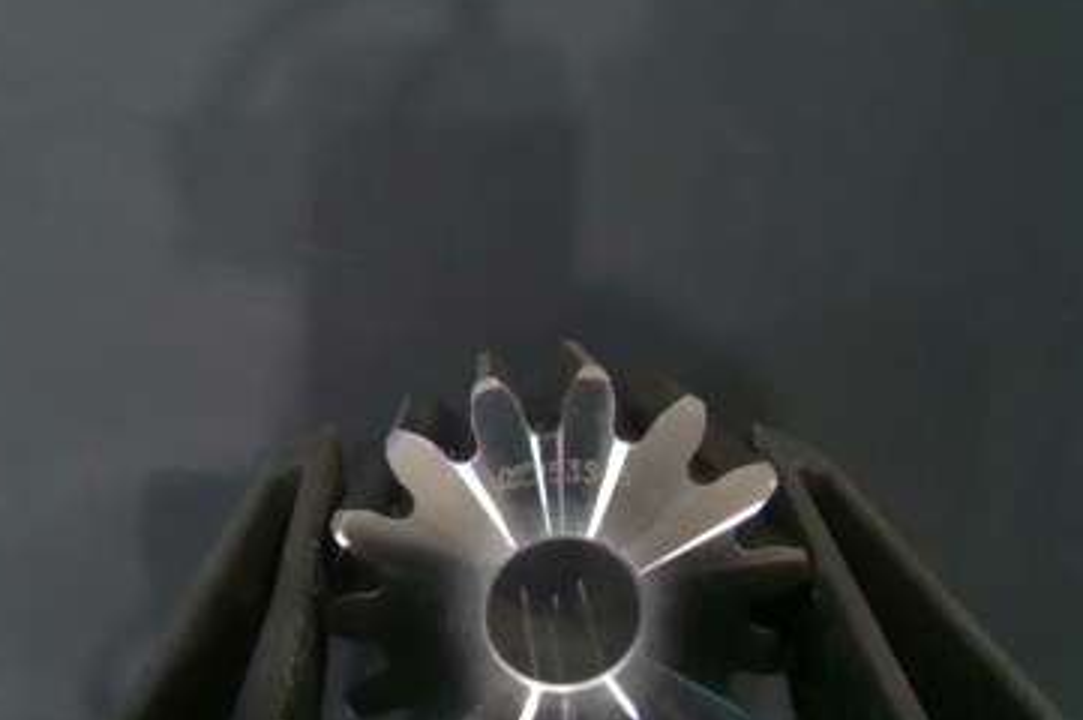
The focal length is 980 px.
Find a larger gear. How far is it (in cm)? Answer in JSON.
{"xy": [562, 601], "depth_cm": 9.9}
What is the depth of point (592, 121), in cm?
14.9
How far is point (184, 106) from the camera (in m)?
0.146
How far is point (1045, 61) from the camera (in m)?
0.150
